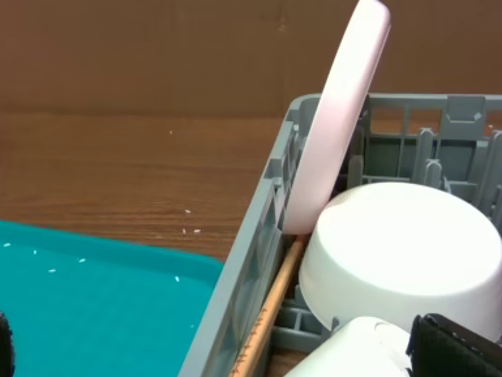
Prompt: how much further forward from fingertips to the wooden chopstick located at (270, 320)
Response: 108 mm

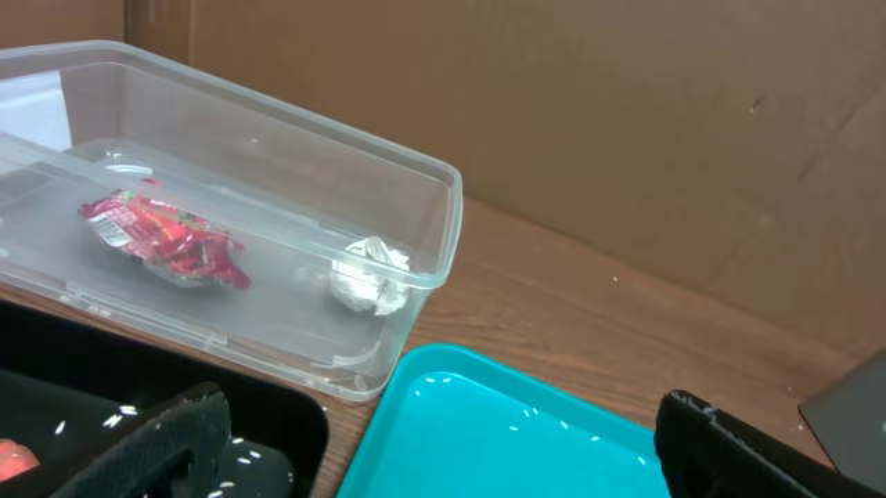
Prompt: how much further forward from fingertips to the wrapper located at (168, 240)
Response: 154 mm

